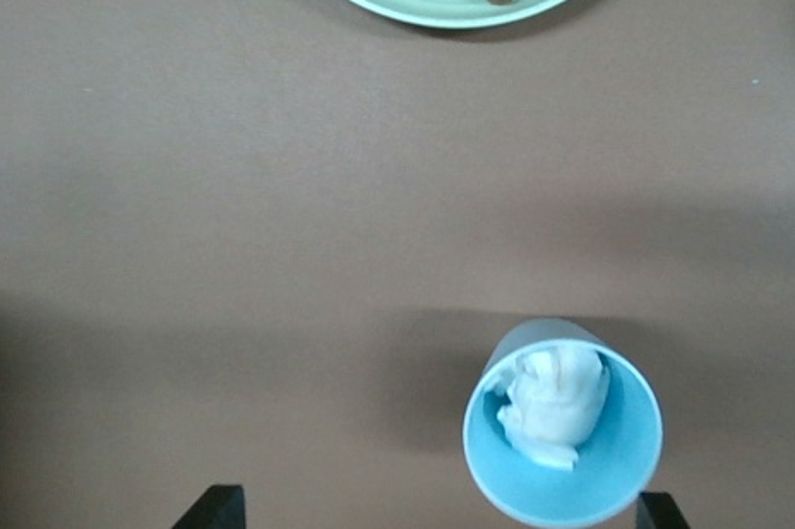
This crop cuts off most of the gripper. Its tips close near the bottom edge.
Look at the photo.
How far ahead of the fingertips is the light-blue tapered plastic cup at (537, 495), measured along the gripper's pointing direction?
Still 11.4 cm.
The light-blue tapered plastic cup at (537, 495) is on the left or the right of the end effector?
Right!
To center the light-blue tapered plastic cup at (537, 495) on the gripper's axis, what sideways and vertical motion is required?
The gripper should go 3.3 cm right and 4.1 cm down.
